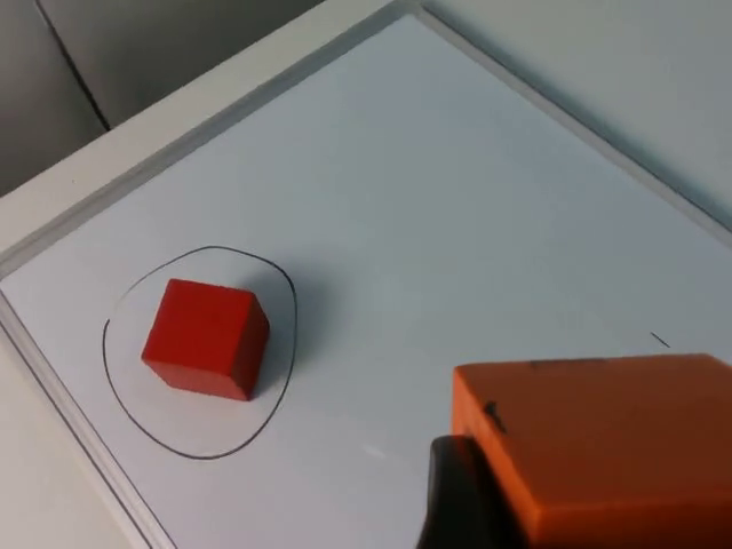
The straight-line distance between the board at (446, 229) and the red cube at (207, 340) is 17.4 centimetres.
Seen from the camera, of the red cube at (207, 340) and the board at (446, 229) the further one is the board.
Edge to edge, the red cube at (207, 340) spans 6.5 centimetres.
